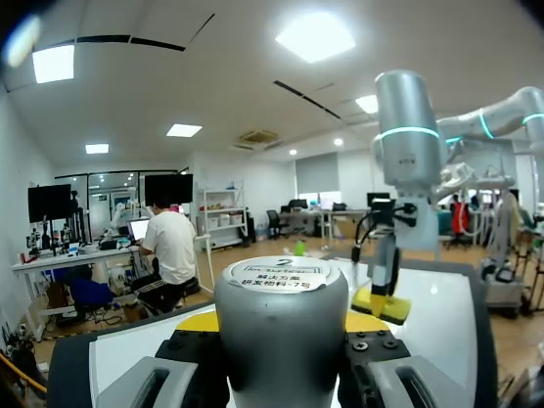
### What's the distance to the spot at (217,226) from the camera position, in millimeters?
4878 mm

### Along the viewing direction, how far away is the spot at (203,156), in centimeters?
502.6 cm

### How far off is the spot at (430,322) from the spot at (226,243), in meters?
5.043 m

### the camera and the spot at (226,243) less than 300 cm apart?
no

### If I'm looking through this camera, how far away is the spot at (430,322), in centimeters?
27.7 cm

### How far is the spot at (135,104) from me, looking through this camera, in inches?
93.7 in

